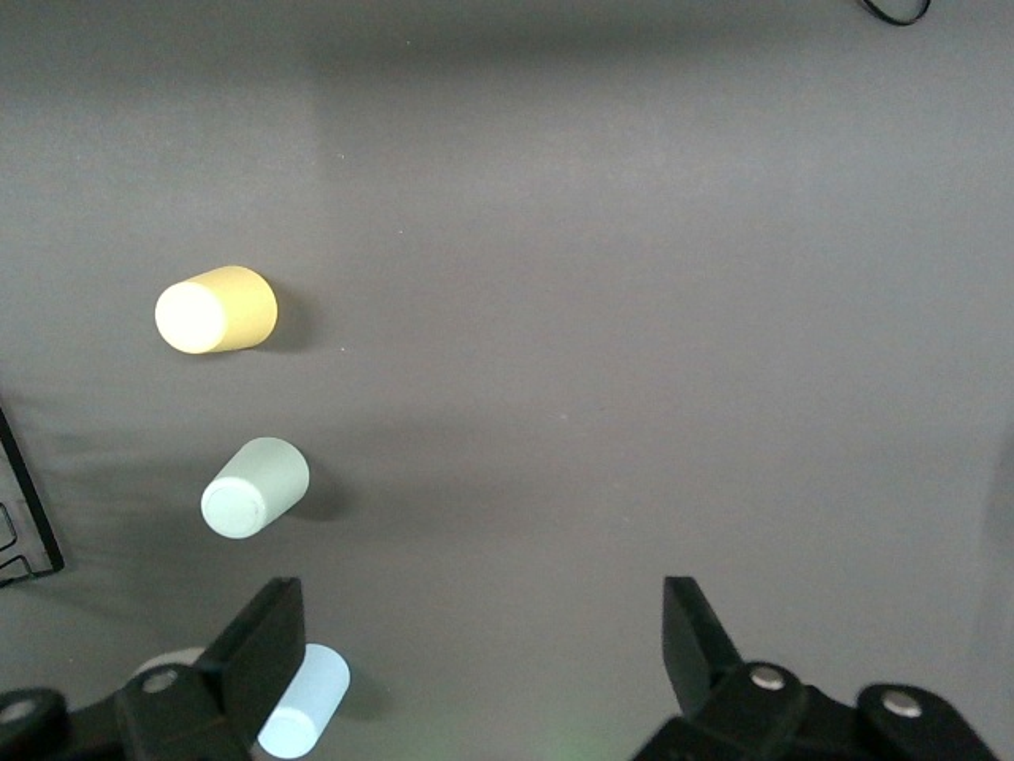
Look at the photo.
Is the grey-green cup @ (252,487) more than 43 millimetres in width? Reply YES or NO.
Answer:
YES
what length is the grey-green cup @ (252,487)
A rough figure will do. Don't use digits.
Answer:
one hundred six millimetres
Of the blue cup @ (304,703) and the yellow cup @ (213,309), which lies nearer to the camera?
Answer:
the yellow cup
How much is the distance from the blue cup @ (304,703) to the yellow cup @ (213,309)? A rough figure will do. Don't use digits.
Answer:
three hundred seventy-three millimetres
